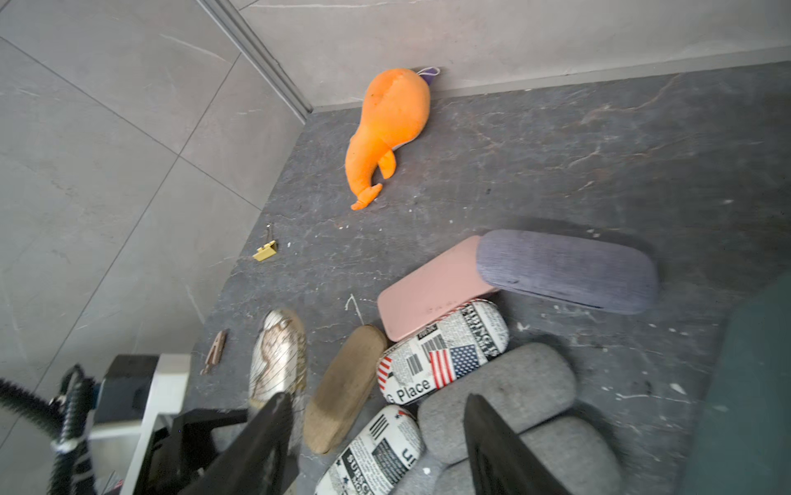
1. In this wrist-cam shot, is the orange plush toy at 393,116 on the left or the right side of the fingers?
Right
2. What vertical offset, in the gripper frame, lies between the orange plush toy and the gripper's approach axis (mm)? A rough figure will do.
Up 66 mm
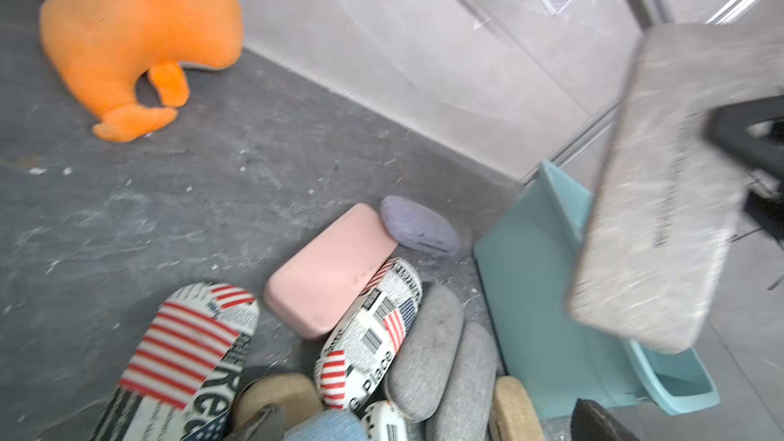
3. In this wrist-cam shot, is the teal storage box at 537,294 on the left or the right side of the fingers?
Right
